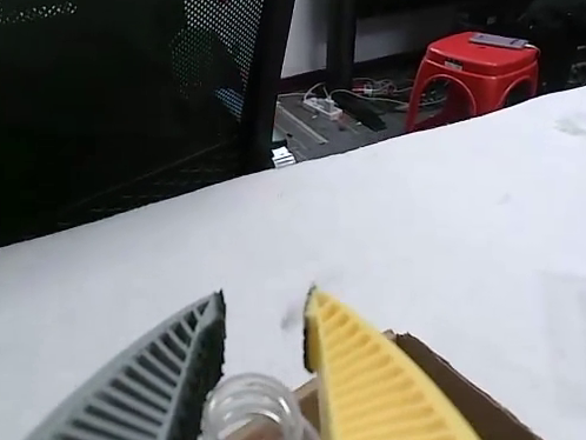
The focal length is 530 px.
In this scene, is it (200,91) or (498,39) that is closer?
(200,91)

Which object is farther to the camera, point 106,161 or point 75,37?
point 106,161

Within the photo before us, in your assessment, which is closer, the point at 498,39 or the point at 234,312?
the point at 234,312

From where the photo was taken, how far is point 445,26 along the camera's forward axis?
2.385m

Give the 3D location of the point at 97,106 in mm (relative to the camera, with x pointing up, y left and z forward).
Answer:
(100, 173, 458)

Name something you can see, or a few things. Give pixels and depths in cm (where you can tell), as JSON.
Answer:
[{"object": "open-necked bottle", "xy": [251, 426]}, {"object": "cardboard box", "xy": [477, 408], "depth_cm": 19.1}]

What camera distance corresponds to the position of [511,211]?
359 millimetres

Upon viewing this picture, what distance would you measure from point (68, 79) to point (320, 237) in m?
0.254

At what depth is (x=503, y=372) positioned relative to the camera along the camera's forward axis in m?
0.256

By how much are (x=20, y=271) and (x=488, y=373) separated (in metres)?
0.266

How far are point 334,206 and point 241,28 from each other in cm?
21.6

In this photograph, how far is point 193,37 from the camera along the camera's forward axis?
18.03 inches

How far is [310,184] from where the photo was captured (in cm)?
39.1

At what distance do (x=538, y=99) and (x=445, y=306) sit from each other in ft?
1.012

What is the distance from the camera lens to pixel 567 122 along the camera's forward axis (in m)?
0.465

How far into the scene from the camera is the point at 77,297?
0.299 m

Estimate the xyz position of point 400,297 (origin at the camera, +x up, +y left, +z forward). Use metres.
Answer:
(-0.042, -0.058, 0.295)

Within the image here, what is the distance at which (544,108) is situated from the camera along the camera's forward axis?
0.490 metres
